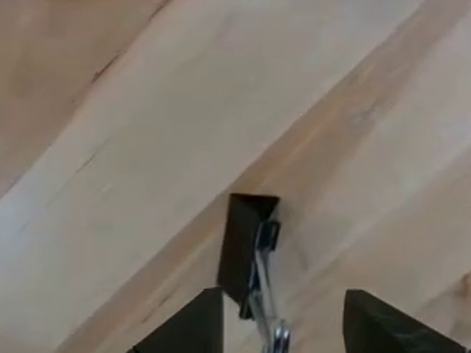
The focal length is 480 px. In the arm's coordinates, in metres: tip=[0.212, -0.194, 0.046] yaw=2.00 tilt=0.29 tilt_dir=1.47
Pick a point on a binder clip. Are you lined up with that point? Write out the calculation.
Binder clip: pixel (253, 258)
Spot straight below the gripper: (250, 243)
Error right in the image ≈ 0.001 m
Error up in the image ≈ -0.004 m
Image right, in the arm's axes = (cos(yaw), sin(yaw)) = (cos(2.00), sin(2.00)) = (-0.416, 0.909)
Image up, in the arm's axes = (-sin(yaw), cos(yaw)) = (-0.909, -0.416)
Move = error right * image right + error up * image up = 0.001 * (-0.416, 0.909) + (-0.004) * (-0.909, -0.416) = (0.003, 0.003) m
Goal = tip + move = (0.212, -0.194) + (0.003, 0.003) = (0.215, -0.191) m
Length of the move = sqrt(0.003^2 + 0.003^2) = 0.004 m
Lined up (within 0.02 m)? 0.004 < 0.02, so yes
